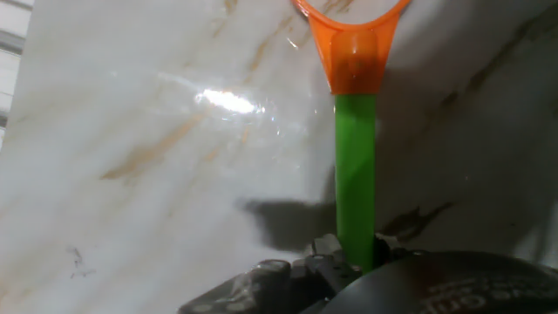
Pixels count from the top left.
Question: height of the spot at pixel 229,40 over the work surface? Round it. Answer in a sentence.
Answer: Its height is 0 centimetres.

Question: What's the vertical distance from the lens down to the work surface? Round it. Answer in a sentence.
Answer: The camera is at 24 centimetres.

